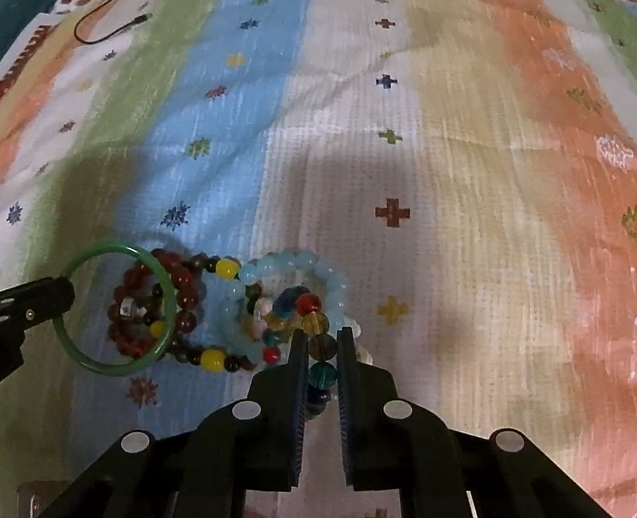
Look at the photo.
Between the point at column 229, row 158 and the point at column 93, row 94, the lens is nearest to the point at column 229, row 158.
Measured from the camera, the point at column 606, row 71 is 25.6 centimetres away.
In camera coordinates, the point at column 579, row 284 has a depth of 17.8 centimetres.
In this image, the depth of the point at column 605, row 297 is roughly 17.3 centimetres.
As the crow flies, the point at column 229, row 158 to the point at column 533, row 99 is 24.5 centimetres.
